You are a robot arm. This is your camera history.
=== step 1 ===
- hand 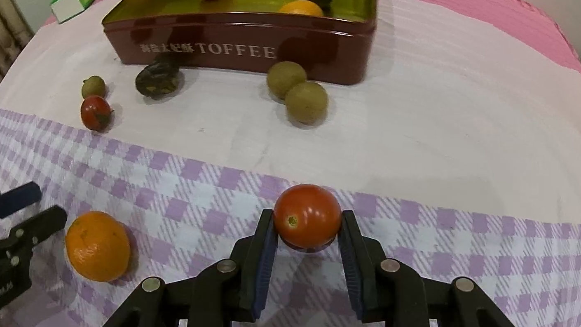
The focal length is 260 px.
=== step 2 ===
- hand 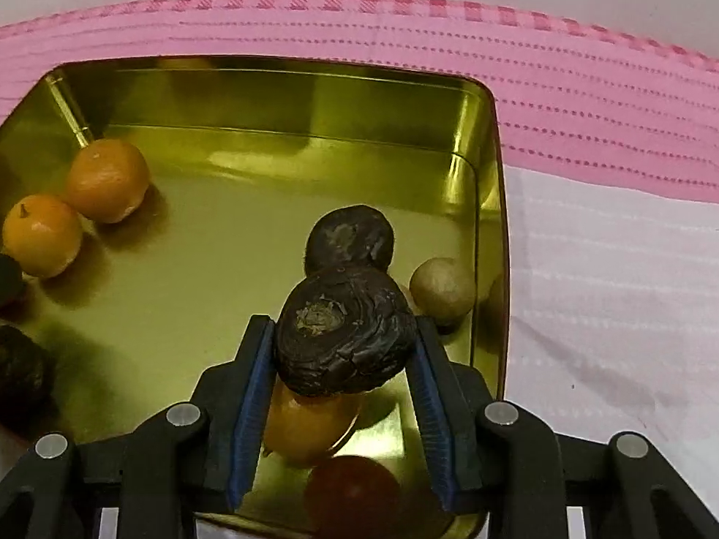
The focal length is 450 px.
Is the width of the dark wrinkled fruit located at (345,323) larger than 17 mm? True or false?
True
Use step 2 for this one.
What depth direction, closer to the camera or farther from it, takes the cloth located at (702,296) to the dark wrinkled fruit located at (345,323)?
Closer
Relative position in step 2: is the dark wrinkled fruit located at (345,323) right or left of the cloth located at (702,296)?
Left
